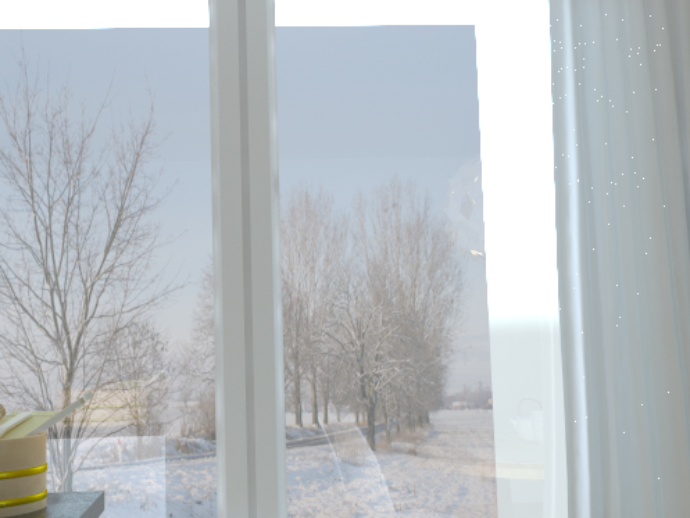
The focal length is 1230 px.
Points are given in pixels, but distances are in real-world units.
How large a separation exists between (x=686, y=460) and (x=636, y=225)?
0.70 metres

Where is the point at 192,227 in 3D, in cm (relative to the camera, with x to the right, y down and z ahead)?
(-47, -10, 378)

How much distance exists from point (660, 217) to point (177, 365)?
1527mm

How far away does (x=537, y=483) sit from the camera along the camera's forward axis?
3.82 metres

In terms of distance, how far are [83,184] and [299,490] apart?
114cm

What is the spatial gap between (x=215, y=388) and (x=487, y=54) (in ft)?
4.44

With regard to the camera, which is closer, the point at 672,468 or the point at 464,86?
the point at 672,468

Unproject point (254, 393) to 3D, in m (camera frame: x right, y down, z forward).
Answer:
(-0.27, 0.40, 3.73)

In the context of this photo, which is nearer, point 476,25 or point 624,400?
point 624,400

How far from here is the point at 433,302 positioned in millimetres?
3834

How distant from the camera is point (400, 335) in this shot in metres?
3.82

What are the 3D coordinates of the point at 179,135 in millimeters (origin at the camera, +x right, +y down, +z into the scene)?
(-515, -385, 3800)

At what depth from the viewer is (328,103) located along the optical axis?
385cm

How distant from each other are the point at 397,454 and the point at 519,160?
3.26ft

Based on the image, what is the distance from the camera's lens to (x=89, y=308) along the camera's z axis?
3737 mm

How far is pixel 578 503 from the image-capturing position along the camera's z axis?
367 cm

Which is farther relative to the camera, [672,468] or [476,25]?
[476,25]

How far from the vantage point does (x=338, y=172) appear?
12.6 feet

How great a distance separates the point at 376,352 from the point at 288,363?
0.28m

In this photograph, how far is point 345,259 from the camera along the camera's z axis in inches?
150

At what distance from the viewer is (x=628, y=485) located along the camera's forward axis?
11.9 feet
